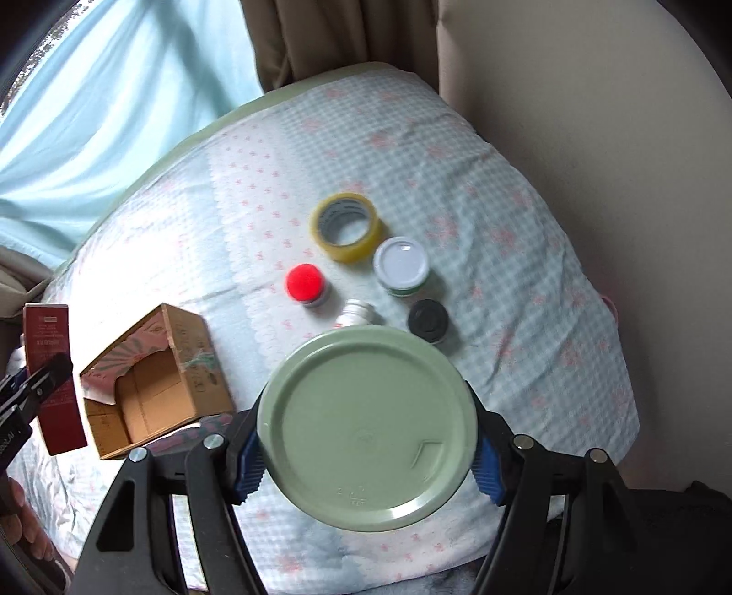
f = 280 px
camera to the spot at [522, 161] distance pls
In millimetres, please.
It's about 531 millimetres away.
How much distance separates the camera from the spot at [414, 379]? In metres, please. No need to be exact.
The depth is 0.08 metres.
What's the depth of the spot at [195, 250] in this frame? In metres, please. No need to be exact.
That's 0.44 metres.
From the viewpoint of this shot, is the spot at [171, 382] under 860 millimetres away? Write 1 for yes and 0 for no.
1
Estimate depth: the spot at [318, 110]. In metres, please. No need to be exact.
Somewhere near 0.47 metres.
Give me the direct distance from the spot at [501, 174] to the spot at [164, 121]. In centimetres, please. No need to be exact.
About 98 centimetres, straight-line.
